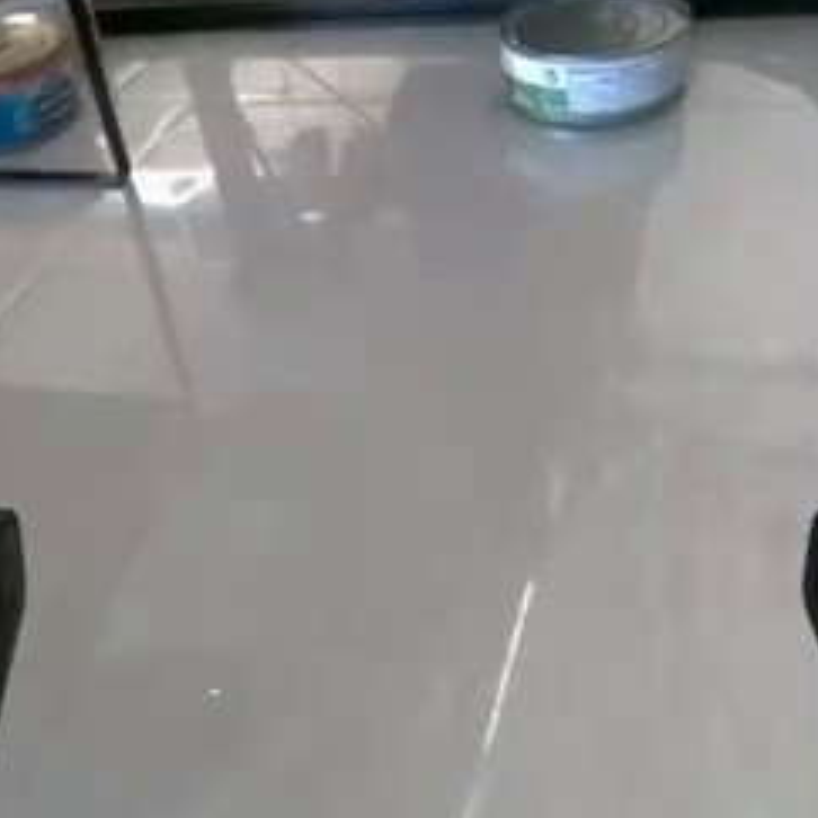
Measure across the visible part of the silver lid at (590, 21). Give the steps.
Actual size ≈ 8.3 cm
Edges: (505, 21), (691, 21)
Size in pixels = 691 - 505 = 186 px
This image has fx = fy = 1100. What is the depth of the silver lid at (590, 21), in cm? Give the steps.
Depth = focal length * actual size / size in pixels = 1100 * 8.3 / 186 = 49.1 cm
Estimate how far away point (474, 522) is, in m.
0.311
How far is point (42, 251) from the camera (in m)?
0.478
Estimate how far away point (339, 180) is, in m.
0.485
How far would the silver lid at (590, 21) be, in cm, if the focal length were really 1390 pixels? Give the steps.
Depth = focal length * actual size / size in pixels = 1390 * 8.3 / 186 = 62.0 cm
